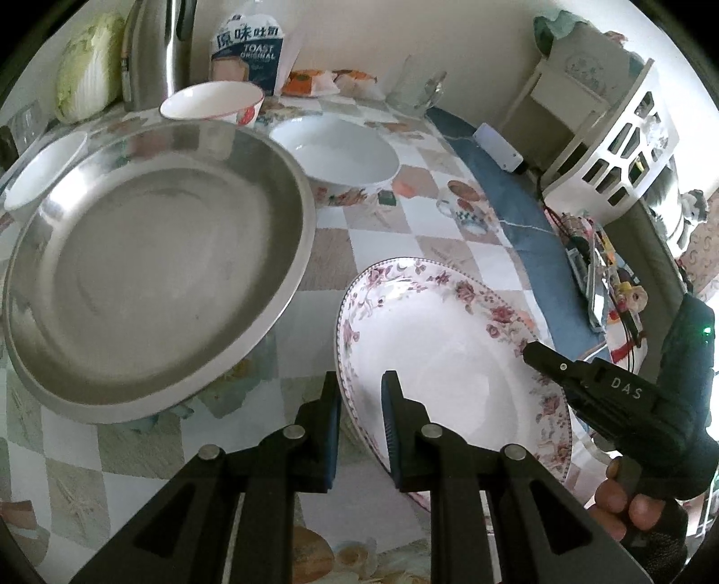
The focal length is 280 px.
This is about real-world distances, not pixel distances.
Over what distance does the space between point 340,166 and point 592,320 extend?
1.324ft

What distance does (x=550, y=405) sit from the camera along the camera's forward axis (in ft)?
0.524

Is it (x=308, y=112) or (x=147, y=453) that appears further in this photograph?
(x=308, y=112)

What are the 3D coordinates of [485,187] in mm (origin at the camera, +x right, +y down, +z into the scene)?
(196, -186, 364)

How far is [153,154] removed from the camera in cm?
16.1

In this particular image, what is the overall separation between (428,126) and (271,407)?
1.690 feet

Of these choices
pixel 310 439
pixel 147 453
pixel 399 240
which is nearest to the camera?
pixel 310 439

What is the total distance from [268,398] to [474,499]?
0.442 feet

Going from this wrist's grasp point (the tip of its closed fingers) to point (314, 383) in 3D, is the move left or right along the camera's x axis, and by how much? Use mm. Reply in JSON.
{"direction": "left", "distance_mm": 27}

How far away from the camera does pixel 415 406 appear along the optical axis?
0.314 ft

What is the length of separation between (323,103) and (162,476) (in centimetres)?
49.9

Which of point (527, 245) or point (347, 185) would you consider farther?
point (527, 245)

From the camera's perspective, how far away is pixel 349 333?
0.135 metres

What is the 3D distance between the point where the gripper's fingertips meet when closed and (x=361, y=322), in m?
0.033

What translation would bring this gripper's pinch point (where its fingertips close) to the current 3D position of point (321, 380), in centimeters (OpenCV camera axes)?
(-2.3, 1.2, 4.1)

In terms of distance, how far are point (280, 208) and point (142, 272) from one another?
3.98 inches

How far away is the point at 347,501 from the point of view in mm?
136

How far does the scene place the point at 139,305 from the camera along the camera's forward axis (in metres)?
0.126

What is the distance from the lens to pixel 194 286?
0.466ft

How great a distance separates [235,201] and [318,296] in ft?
0.310

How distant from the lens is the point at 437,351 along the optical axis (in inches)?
7.08

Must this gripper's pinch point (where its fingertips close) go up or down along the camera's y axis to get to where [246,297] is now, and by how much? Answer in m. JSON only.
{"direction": "up", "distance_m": 0.041}

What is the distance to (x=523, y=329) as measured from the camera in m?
0.191

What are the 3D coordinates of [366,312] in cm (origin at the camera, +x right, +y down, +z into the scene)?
(0.5, 0.3, 15.5)

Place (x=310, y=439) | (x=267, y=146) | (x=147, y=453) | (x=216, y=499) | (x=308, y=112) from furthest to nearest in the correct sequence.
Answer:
(x=308, y=112) → (x=267, y=146) → (x=147, y=453) → (x=310, y=439) → (x=216, y=499)

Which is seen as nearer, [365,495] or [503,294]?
[365,495]

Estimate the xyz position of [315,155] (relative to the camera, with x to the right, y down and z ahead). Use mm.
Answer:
(-41, -145, 231)
